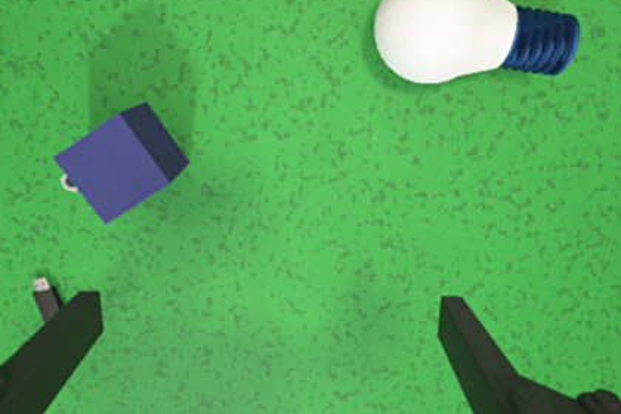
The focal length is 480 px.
Q1. Check whether the bulb sits less than 30 centimeters away from the jaw tips.
A1. Yep

Q2. How far must the end effector travel sideways and vertically to aim directly at pixel (x=323, y=395)?
A2. Right by 2.1 centimeters / down by 11.9 centimeters

Q3. left/right distance from the fingertips to the plug
A3. Left by 12.9 centimeters

